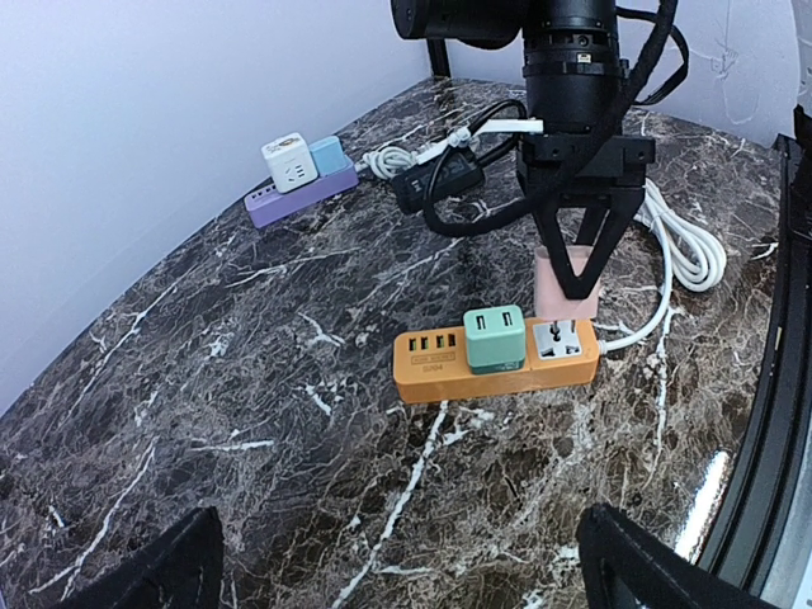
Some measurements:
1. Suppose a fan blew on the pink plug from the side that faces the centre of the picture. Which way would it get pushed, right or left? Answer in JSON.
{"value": "right"}
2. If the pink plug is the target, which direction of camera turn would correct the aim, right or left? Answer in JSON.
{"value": "right"}
